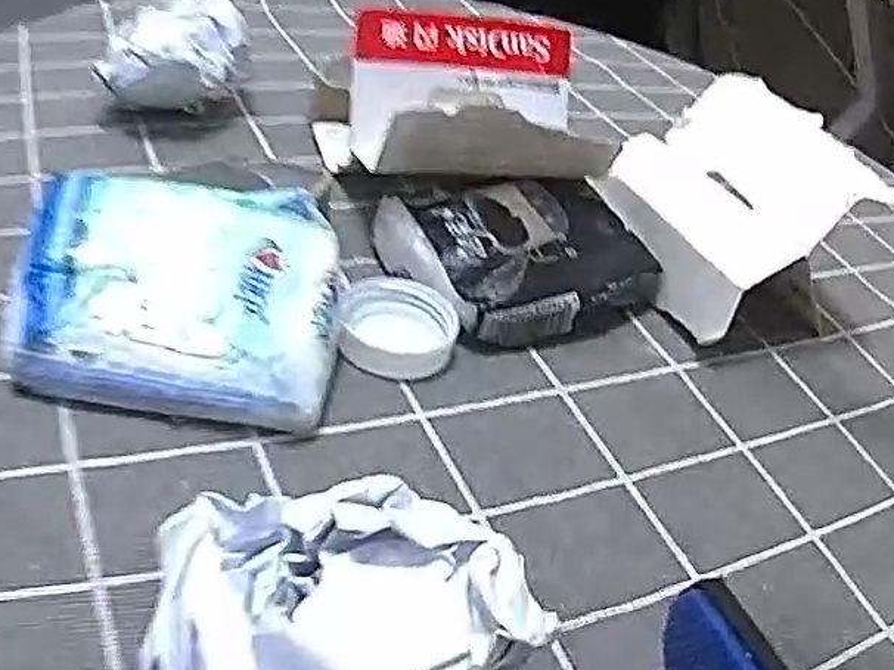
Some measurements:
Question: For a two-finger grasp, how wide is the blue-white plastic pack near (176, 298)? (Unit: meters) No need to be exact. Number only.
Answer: 0.08

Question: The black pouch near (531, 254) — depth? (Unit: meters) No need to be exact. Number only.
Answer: 0.24

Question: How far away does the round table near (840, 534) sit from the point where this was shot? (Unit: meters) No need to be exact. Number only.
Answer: 0.20

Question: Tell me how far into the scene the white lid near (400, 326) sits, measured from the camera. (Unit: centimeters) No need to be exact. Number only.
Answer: 23

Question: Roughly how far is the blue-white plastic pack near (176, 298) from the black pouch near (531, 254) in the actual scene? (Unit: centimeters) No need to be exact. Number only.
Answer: 10

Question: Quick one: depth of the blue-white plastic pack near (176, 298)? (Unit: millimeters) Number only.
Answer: 202

